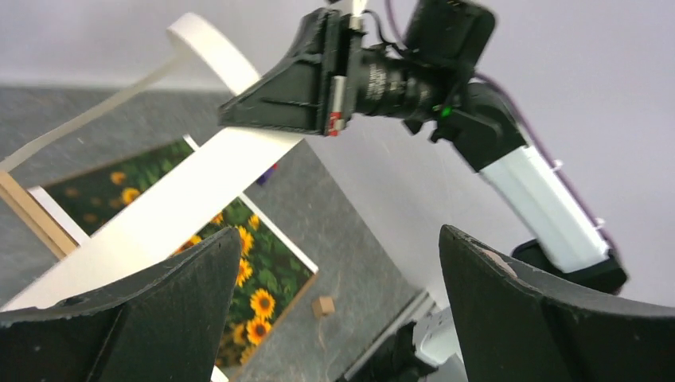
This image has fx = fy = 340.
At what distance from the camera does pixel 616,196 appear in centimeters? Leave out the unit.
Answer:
65.2
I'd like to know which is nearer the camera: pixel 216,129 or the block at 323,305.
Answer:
block at 323,305
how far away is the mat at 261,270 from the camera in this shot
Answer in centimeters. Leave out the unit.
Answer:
64.3
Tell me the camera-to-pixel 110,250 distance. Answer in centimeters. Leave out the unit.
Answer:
24.5
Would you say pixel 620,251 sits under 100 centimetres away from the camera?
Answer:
yes
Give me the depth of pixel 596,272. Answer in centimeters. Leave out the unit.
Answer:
37.0
